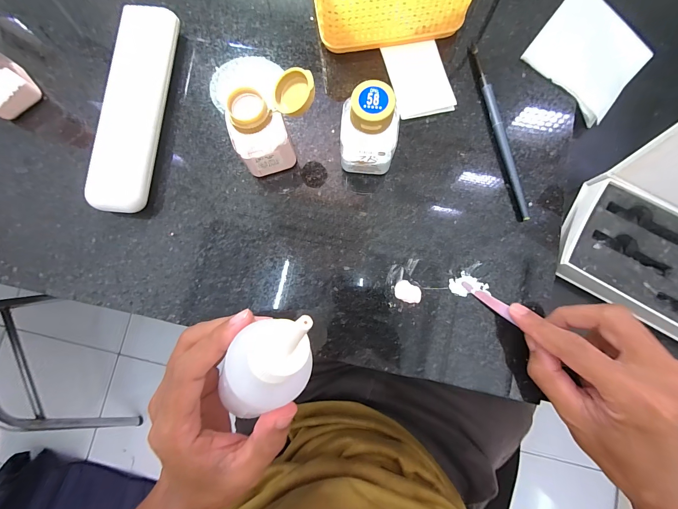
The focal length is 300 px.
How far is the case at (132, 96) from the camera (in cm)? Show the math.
Edges: (152, 6), (113, 212)
Actual size across the view ≈ 18.1 cm
Size in the image = √((152 - 113)² + (212 - 6)²) = 210 px
Depth = focal length × actual size / size in the image = 300 × 18.1 / 210 = 25.9 cm
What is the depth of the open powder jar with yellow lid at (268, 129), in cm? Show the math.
Edges: (287, 69), (286, 170)
Actual size across the view ≈ 7.6 cm
Size in the image = √((287 - 286)² + (170 - 69)²) = 101 px
Depth = focal length × actual size / size in the image = 300 × 7.6 / 101 = 22.6 cm
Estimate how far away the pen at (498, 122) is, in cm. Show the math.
Edges: (472, 45), (526, 220)
Actual size across the view ≈ 15.8 cm
Size in the image = √((526 - 472)² + (220 - 45)²) = 183 px
Depth = focal length × actual size / size in the image = 300 × 15.8 / 183 = 25.9 cm
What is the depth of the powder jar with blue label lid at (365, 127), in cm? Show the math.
Edges: (372, 79), (366, 174)
Actual size across the view ≈ 7.2 cm
Size in the image = √((372 - 366)² + (174 - 79)²) = 95 px
Depth = focal length × actual size / size in the image = 300 × 7.2 / 95 = 22.7 cm
